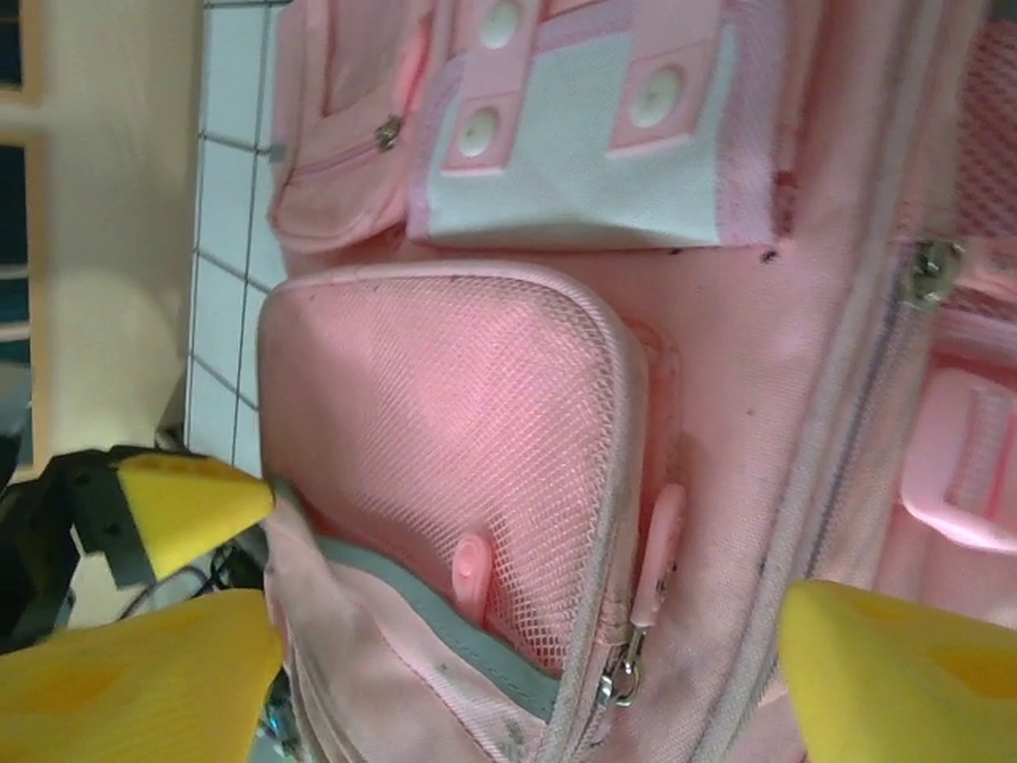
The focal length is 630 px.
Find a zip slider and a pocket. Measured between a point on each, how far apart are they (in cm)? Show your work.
Zip slider: pixel (623, 676), depth ≈ 14.7 cm
Pocket: pixel (615, 134), depth ≈ 15.5 cm
Gap across the image ≈ 13.1 cm
Depth gap = 15.5 − 14.7 = 0.8 cm
Total distance = √(gap across the image² + depth gap²) = √(13.1² + 0.8²) = 13.1 cm
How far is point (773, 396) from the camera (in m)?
0.13
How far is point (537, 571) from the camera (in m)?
0.16
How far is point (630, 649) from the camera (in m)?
0.15
